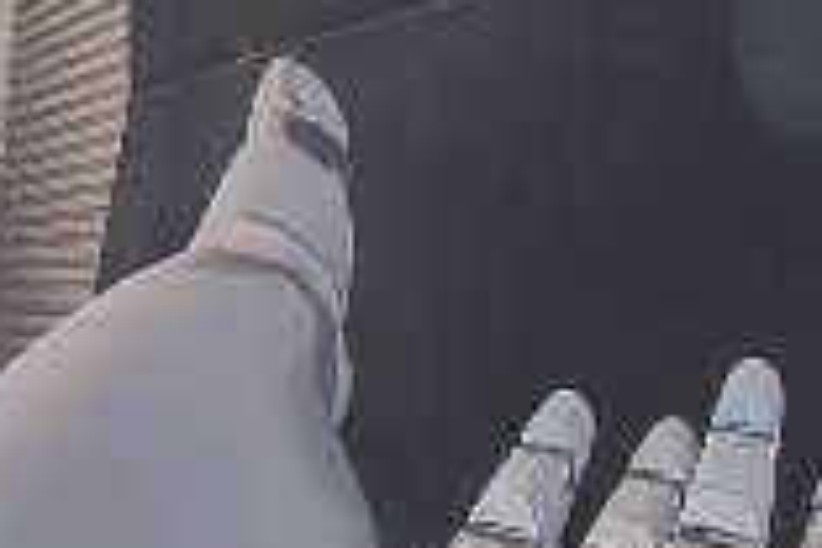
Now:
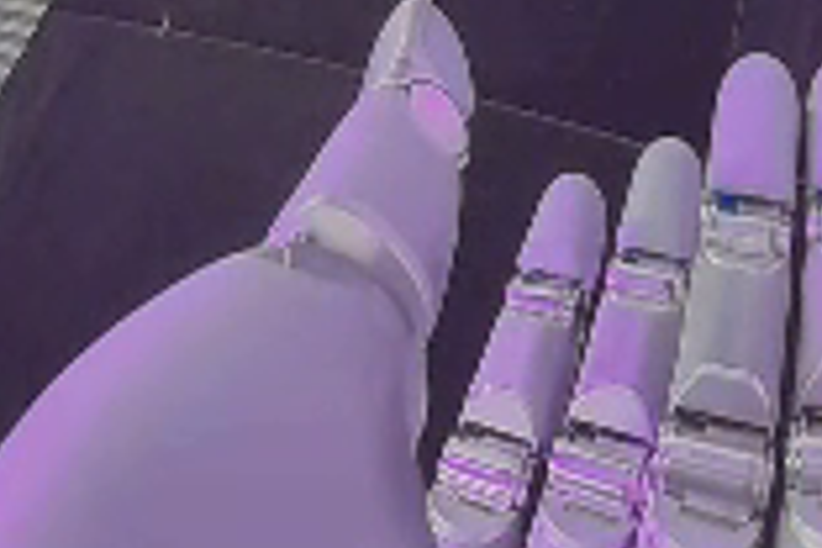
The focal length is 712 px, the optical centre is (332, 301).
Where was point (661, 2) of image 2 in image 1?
out of view
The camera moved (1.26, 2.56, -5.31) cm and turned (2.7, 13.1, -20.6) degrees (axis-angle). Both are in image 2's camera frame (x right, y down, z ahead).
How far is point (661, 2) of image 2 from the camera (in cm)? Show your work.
In image 1: out of view, so can't triangulate
Depth ≈ 71.8 cm
